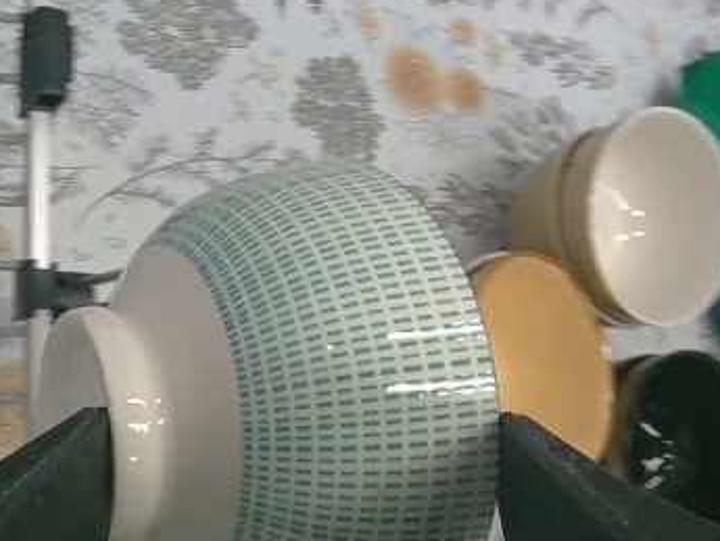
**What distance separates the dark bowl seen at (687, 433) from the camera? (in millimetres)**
487 millimetres.

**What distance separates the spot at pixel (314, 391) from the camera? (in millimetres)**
131 millimetres.

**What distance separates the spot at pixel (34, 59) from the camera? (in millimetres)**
265 millimetres.

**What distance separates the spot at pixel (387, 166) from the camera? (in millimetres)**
456 millimetres.

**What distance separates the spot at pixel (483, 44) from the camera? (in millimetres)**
520 millimetres.

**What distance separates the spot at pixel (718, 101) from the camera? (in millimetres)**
599 millimetres.

